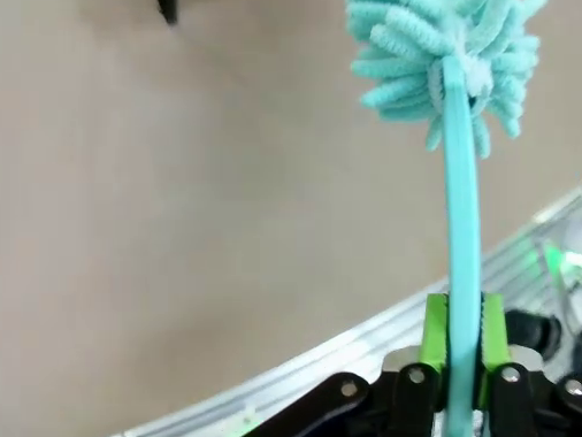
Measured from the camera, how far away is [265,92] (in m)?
0.455

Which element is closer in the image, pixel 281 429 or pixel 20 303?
pixel 281 429

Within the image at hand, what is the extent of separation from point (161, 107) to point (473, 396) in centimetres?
38.4

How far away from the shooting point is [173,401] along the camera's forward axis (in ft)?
1.266

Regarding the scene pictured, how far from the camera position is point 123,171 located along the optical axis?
0.381m

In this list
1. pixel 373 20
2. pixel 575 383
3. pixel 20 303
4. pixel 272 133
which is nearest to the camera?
pixel 575 383

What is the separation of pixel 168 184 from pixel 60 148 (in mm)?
115

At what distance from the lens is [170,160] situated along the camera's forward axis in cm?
40.3

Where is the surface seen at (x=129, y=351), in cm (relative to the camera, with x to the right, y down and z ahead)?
(-15.8, 13.0, 37.1)

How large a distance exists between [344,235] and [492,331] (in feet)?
1.225

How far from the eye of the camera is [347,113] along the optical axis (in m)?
0.502

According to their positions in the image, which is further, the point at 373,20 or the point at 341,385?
the point at 373,20

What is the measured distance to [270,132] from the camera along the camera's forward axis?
0.454 metres

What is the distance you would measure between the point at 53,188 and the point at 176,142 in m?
0.132

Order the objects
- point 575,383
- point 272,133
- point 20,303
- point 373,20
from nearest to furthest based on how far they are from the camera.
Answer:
point 575,383 < point 373,20 < point 20,303 < point 272,133

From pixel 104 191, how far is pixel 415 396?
35.4 cm

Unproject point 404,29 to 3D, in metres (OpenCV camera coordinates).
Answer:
(0.041, -0.068, 0.135)

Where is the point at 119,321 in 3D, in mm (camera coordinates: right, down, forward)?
(-166, 99, 369)

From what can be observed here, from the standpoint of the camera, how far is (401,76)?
156mm

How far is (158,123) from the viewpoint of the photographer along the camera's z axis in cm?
39.8

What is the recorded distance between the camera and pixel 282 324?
1.464 ft

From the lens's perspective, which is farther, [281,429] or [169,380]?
[169,380]

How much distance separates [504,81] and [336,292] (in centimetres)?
35.9
